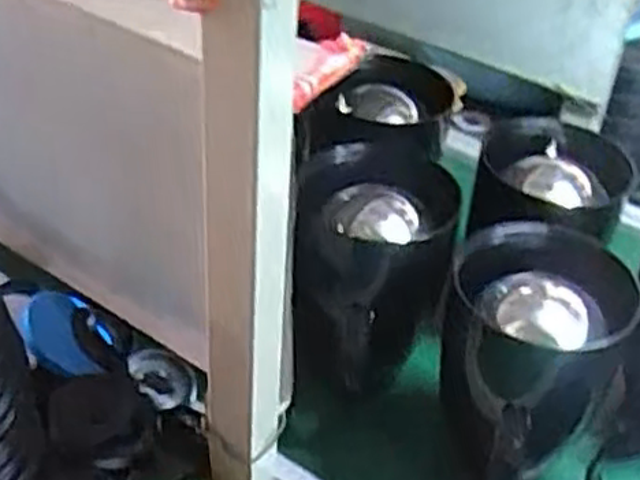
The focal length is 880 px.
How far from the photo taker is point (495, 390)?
2.084ft

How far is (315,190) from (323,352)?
12.9cm

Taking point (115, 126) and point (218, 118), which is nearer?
point (218, 118)

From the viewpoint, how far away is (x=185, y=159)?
590 millimetres

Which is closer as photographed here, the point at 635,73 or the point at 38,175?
the point at 38,175

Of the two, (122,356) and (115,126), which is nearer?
(115,126)

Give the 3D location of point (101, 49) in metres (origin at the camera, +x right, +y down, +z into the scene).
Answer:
(-0.139, -0.121, 0.576)

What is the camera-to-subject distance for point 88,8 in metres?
0.554

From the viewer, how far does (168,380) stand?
0.724m

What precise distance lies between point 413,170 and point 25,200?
0.320 meters

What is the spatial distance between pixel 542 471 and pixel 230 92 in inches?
14.93

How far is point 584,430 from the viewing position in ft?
2.142

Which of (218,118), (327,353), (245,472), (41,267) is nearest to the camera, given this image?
(218,118)

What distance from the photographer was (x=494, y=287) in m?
0.624

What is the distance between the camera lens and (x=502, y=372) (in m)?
0.628

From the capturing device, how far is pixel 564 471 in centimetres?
66.4

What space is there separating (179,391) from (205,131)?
0.260 m

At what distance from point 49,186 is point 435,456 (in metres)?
0.376

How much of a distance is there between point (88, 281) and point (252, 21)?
0.359 m

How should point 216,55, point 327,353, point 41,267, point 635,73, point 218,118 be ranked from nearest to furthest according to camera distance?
point 216,55, point 218,118, point 327,353, point 41,267, point 635,73

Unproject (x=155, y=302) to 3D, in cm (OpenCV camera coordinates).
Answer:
(-12.9, 5.0, 69.8)

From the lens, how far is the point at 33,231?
75.5 cm

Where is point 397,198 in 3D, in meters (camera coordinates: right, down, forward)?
(0.061, -0.032, 0.688)
